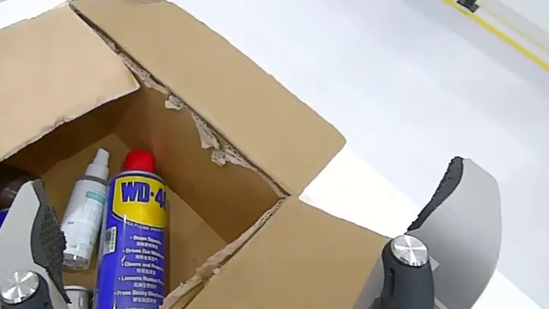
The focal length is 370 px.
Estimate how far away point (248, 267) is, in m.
0.258
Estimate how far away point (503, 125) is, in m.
1.739
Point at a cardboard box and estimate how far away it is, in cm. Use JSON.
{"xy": [265, 276], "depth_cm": 25.3}
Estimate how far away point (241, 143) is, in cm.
31.4
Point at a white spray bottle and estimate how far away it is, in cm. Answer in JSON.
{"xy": [81, 226], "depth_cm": 37.4}
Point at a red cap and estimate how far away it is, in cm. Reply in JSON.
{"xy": [138, 159], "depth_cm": 41.5}
